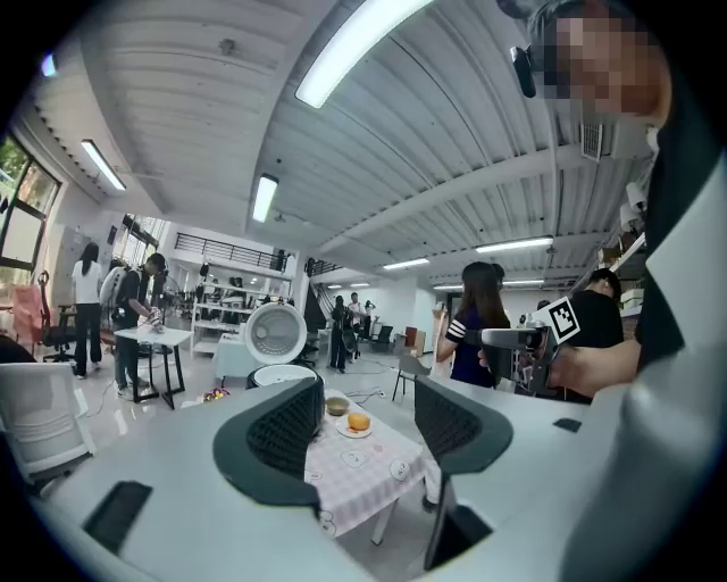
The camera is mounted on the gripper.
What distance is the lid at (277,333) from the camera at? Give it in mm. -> Approximately 690 millimetres.
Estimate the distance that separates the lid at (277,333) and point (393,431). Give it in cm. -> Somewhere around 64.8 centimetres.
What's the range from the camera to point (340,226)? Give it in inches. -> Roughly 128.5 inches from the viewpoint.
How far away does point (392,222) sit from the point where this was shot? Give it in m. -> About 2.582 metres from the camera.
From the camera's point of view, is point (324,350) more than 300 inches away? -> No.
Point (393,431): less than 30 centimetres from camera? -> No.
